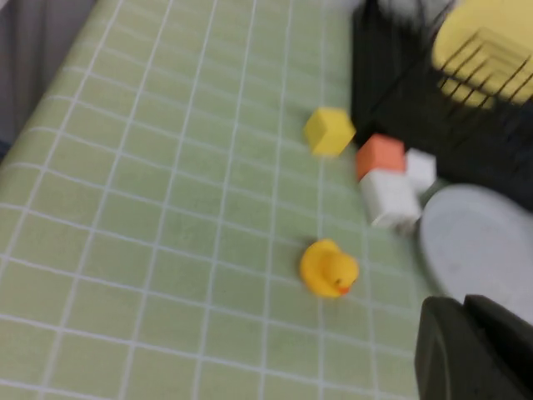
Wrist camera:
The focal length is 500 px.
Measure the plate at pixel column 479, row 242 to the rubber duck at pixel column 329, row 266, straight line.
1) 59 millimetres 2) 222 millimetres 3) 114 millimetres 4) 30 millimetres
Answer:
2) 222 millimetres
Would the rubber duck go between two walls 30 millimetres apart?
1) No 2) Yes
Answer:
1) No
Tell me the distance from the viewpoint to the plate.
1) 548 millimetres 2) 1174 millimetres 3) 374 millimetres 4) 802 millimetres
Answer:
1) 548 millimetres
